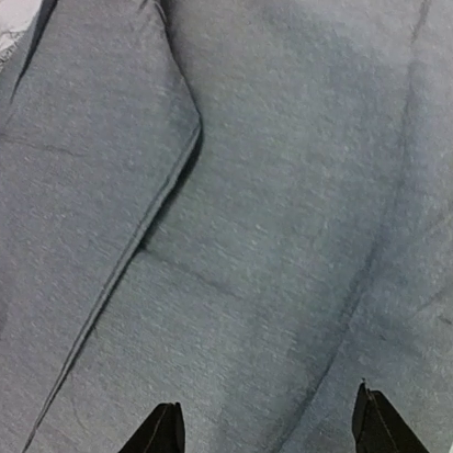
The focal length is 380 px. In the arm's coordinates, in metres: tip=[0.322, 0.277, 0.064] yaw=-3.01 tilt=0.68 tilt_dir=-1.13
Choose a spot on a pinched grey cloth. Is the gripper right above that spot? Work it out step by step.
Pinched grey cloth: pixel (244, 191)
Spot straight below the gripper: (288, 383)
Offset right in the picture ≈ -0.018 m
Offset up in the picture ≈ 0.079 m
Picture right, in the arm's axes = (cos(yaw), sin(yaw)) = (cos(-3.01), sin(-3.01)) = (-0.991, -0.131)
Picture up, in the arm's axes = (-sin(yaw), cos(yaw)) = (0.131, -0.991)
Move = offset right × picture right + offset up × picture up = -0.018 × (-0.991, -0.131) + 0.079 × (0.131, -0.991) = (0.028, -0.076) m
Target = tip + move = (0.322, 0.277) + (0.028, -0.076) = (0.350, 0.201) m
Length of the move = √(0.028² + (-0.076)²) = 0.081 m
Lined up (within 0.02 m)? 0.081 ≥ 0.02, so no
